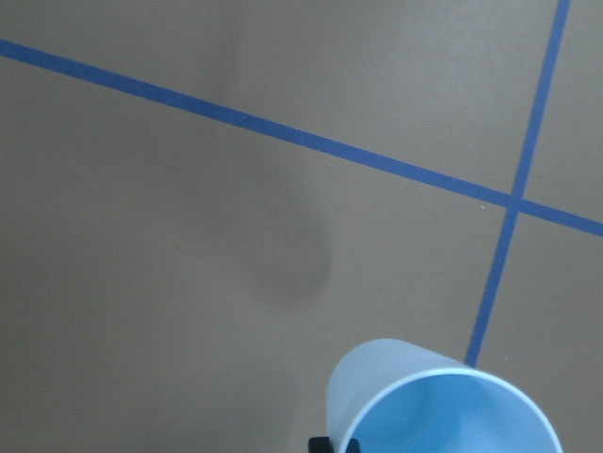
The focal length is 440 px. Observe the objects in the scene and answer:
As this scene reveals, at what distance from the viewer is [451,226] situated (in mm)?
318

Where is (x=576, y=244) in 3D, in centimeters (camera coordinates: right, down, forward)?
(21.0, 1.3, 33.4)

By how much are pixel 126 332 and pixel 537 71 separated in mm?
346

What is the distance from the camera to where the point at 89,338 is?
28.5cm

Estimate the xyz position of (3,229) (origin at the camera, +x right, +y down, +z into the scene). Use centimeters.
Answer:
(-18.8, 0.1, 27.5)

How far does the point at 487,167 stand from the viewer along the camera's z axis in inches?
12.62

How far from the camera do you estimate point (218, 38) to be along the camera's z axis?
0.29m

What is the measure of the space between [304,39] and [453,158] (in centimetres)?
13.4

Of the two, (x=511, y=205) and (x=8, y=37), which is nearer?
(x=8, y=37)

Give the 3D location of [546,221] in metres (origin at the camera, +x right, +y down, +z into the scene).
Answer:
(0.185, -0.005, 0.329)

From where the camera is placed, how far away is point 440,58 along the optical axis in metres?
0.31

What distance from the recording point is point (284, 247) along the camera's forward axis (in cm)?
30.1

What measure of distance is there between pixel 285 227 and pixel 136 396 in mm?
150

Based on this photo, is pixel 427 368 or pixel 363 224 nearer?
pixel 427 368

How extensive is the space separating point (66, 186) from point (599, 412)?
42.7 cm

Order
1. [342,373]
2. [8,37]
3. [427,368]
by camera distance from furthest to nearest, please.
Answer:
[8,37], [342,373], [427,368]

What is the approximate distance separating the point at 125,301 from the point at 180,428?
0.309 feet

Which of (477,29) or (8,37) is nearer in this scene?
(8,37)

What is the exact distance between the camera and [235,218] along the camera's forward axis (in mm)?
296

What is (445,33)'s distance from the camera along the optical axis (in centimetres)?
31.2

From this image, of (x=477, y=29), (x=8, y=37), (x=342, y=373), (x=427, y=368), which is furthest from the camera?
(x=477, y=29)

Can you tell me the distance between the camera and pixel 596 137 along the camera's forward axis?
0.33 metres

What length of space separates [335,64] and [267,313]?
0.18m
